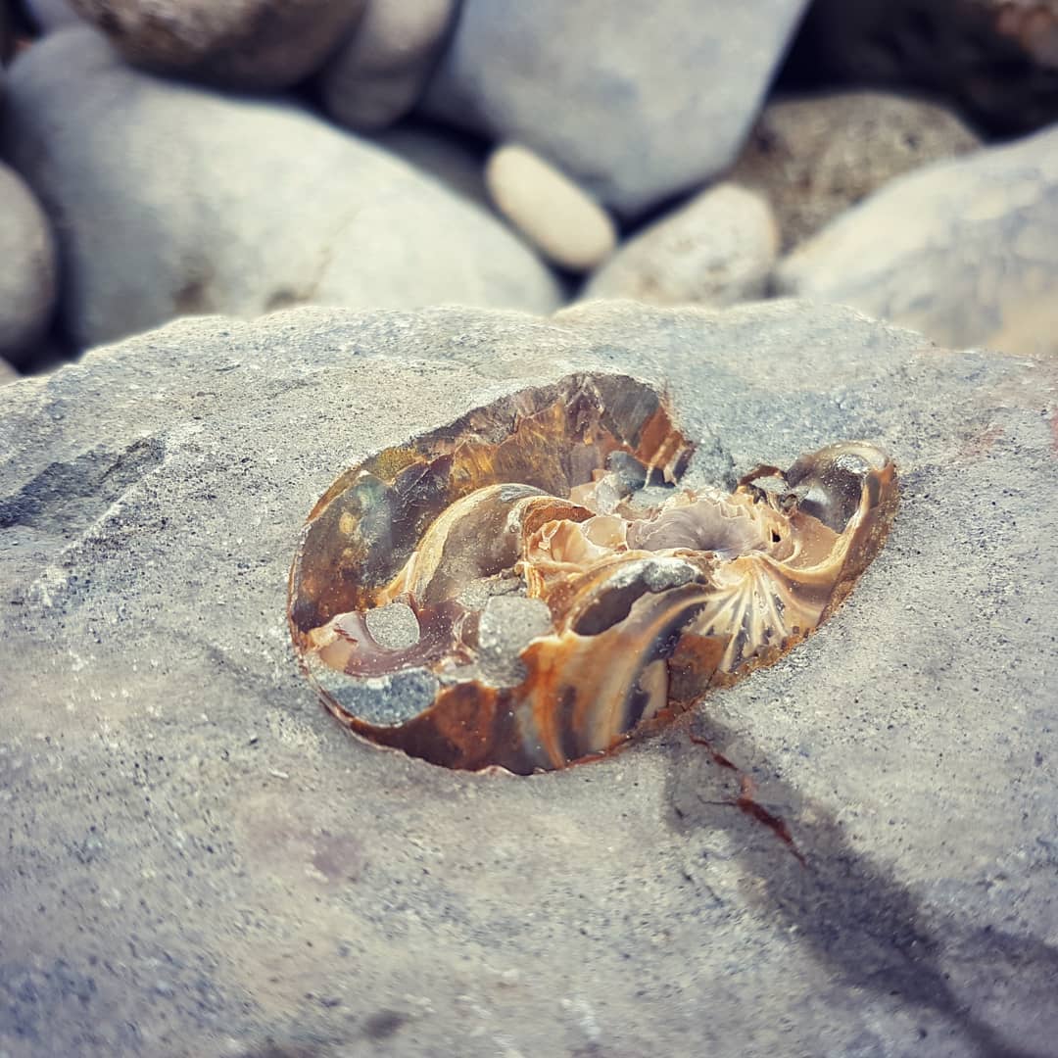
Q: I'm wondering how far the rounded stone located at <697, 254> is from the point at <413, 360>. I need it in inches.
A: Approx. 4.8 in
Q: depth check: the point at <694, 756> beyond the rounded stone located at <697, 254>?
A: No
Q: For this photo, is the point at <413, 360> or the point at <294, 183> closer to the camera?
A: The point at <413, 360>
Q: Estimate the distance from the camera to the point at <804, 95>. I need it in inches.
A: Approx. 15.4 in
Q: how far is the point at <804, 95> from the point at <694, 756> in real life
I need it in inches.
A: Approx. 8.6 in
